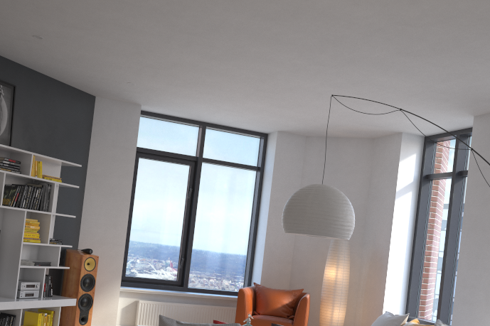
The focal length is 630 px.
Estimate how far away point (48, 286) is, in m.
7.133
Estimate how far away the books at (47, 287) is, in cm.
713.5
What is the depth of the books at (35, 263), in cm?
702.6
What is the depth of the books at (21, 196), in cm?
664.6
